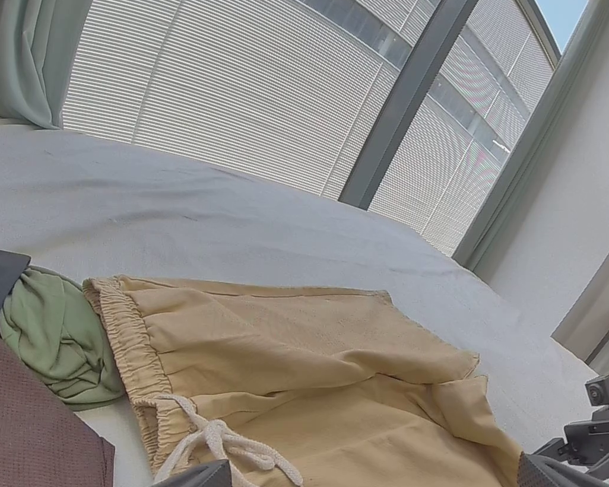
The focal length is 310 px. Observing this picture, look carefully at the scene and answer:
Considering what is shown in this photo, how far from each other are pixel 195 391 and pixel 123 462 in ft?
0.231

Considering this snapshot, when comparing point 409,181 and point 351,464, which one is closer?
point 351,464

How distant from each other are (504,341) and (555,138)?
5.911 ft

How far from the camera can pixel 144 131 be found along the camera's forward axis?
1.073m

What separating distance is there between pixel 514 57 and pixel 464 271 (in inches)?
57.29

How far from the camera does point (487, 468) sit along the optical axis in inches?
8.35

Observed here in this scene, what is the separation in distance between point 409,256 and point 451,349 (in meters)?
0.576

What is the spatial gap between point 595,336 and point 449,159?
177.3 centimetres

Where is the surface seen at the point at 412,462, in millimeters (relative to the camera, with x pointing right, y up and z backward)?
(90, -190, -212)

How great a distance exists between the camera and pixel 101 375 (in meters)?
0.197

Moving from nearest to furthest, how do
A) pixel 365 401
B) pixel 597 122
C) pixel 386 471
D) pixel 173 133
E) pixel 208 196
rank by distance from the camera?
pixel 386 471, pixel 365 401, pixel 208 196, pixel 173 133, pixel 597 122

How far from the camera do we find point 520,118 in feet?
5.586

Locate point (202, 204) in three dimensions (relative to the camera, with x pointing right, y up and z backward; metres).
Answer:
(-0.217, 0.086, -0.661)

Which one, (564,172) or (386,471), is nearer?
(386,471)

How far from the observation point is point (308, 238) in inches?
28.69

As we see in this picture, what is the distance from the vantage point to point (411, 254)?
1.013 metres

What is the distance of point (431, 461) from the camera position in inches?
8.37

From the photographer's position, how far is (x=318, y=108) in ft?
4.331

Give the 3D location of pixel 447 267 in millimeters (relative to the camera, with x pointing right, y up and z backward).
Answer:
(543, -80, -1088)

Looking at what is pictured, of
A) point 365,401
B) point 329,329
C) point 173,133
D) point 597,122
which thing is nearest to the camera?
point 365,401

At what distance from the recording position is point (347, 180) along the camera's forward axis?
1.553 m

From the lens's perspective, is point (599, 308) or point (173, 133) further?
point (599, 308)

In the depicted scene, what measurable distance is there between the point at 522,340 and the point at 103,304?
894 mm
